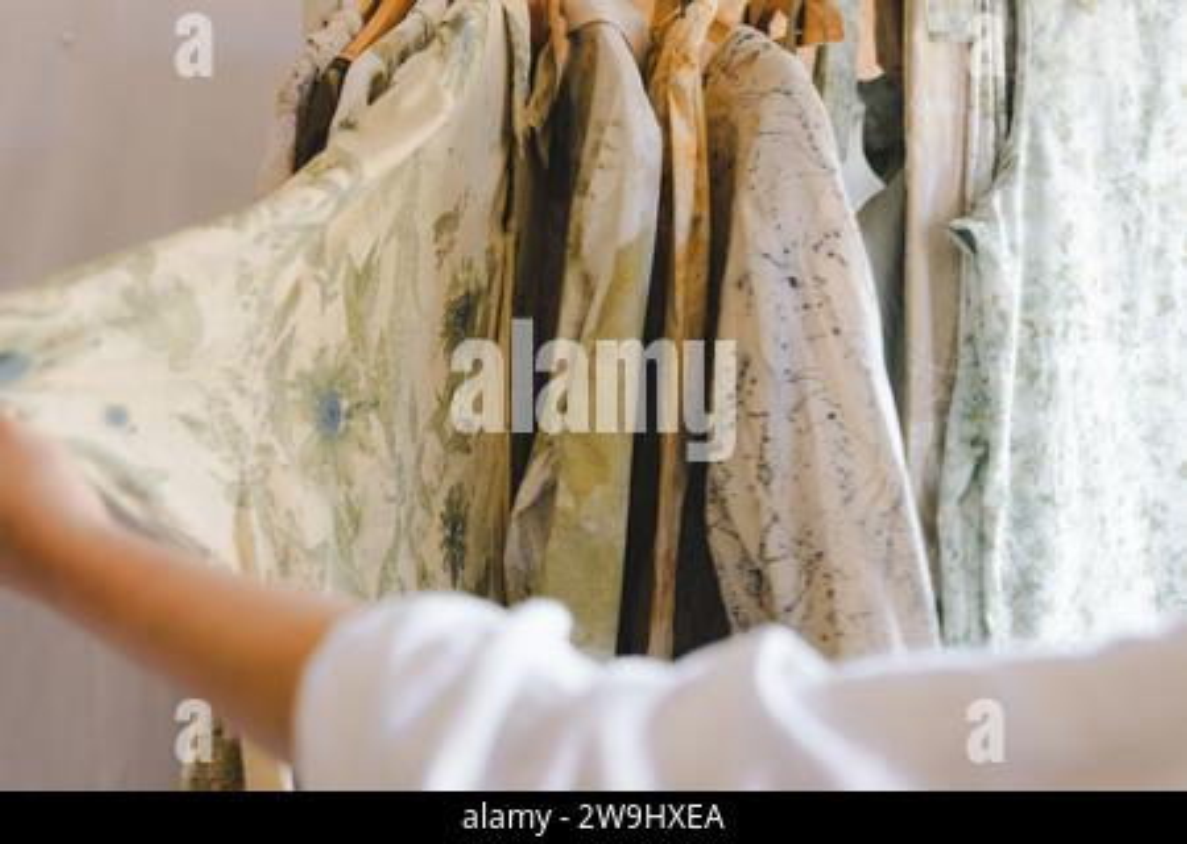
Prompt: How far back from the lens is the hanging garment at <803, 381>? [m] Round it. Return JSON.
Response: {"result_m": 1.5}

